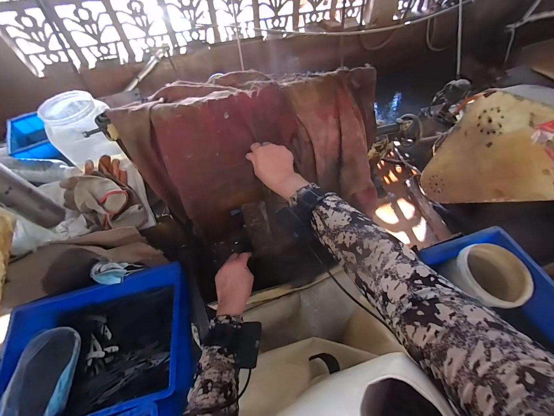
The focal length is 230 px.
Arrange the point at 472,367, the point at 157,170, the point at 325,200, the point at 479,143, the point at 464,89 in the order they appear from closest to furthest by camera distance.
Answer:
the point at 472,367, the point at 325,200, the point at 157,170, the point at 479,143, the point at 464,89

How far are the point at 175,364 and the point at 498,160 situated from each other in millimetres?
1472

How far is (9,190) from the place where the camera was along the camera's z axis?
1.509 ft

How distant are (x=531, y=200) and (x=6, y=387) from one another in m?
1.785

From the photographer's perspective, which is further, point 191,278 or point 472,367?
point 191,278

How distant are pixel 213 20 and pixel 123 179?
6.497 ft

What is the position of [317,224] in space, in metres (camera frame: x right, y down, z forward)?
(0.064, 0.026, 0.372)

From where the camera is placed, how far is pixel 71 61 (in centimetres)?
184.2

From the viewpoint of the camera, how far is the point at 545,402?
0.153 m

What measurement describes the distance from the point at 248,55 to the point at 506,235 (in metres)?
2.223

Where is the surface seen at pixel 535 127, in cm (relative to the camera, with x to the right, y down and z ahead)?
(100.9, -31.5, 91.1)

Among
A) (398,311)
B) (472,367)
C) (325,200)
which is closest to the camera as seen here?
(472,367)

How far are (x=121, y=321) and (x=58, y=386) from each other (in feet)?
0.550

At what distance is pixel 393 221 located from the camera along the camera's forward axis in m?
1.634

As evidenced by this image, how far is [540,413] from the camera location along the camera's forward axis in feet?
0.496

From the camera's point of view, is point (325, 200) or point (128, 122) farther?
point (128, 122)

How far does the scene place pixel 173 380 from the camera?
494 mm

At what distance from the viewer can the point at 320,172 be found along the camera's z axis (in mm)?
618

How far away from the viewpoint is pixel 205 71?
6.780 feet

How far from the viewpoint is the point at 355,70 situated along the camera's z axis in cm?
56.9

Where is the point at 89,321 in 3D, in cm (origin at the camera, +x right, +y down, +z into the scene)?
(-51.7, 31.1, 64.2)

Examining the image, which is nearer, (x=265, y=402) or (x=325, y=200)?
(x=325, y=200)

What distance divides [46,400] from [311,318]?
0.644 metres
